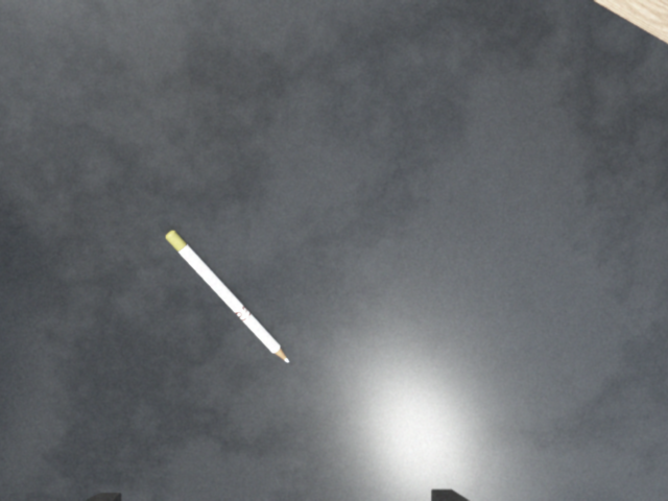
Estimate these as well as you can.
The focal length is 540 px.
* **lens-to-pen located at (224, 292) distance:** 0.37 m
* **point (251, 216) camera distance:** 0.37 m
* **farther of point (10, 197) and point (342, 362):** point (342, 362)
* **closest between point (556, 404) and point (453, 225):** point (453, 225)
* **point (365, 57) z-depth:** 0.34 m
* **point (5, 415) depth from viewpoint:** 0.38 m
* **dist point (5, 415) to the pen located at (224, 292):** 0.18 m
